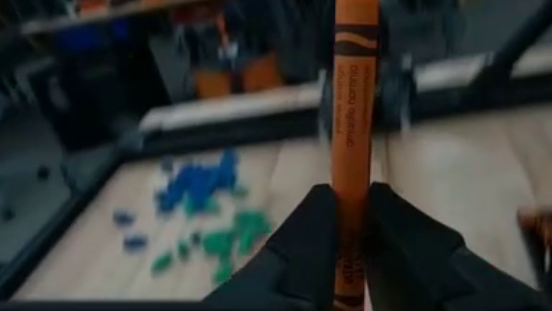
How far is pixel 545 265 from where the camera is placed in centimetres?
33.1

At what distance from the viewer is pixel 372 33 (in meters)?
0.095

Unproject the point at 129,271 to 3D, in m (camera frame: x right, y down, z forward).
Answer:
(-0.148, 0.117, 0.496)

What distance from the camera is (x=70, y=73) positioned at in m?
2.874

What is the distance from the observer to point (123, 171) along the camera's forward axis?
696 mm

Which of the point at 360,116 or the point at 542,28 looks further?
the point at 542,28

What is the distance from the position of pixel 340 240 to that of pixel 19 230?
2624 mm

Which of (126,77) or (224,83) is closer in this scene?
(224,83)

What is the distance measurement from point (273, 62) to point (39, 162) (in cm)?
165.8

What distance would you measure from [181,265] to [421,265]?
437 millimetres

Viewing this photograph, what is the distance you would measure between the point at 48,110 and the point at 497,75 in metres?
2.963

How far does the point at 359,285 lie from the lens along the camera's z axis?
0.352ft

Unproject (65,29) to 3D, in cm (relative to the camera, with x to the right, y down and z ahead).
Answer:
(-132.2, -79.8, 302.1)

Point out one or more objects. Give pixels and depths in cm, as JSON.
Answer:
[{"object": "orange crayon", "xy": [351, 138], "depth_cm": 10.0}]

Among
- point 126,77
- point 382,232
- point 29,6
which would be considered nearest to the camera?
point 382,232

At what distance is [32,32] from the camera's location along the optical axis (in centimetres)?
302.7

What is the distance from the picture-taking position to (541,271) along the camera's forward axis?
1.042 ft

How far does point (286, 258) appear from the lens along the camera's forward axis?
70 millimetres
